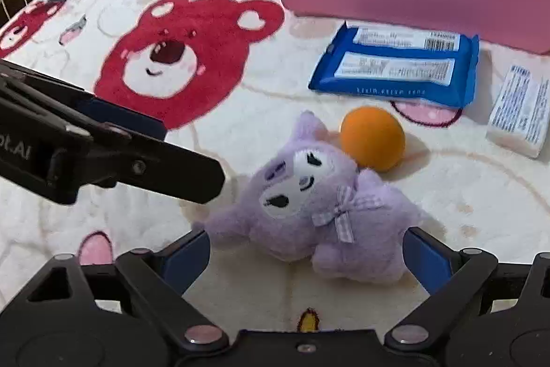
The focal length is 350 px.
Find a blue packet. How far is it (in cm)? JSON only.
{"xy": [382, 61], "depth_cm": 26.7}
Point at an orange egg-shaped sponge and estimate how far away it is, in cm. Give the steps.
Location: (371, 135)
Edge pixels: (340, 128), (404, 147)
Size in the image = √((404 - 340)² + (147 - 128)²) = 67 px
Real size ≈ 4.3 cm
Depth = focal length · real size / size in the image = 350 · 4.3 / 67 = 22.5 cm
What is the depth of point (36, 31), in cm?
55.9
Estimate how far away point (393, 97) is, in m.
0.258
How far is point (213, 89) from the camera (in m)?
0.312
